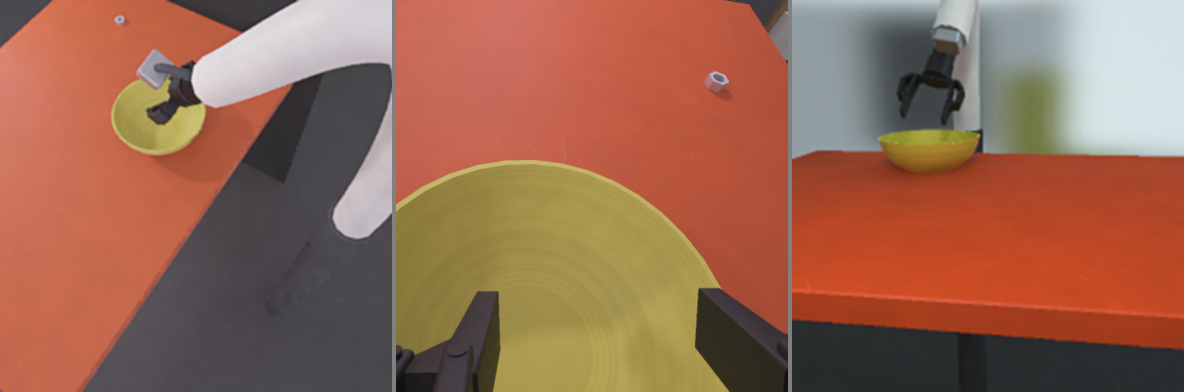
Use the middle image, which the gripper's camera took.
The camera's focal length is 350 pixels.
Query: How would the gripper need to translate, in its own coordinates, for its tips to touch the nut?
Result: Right: 0.165 m, up: 0.124 m, forward: 0.260 m
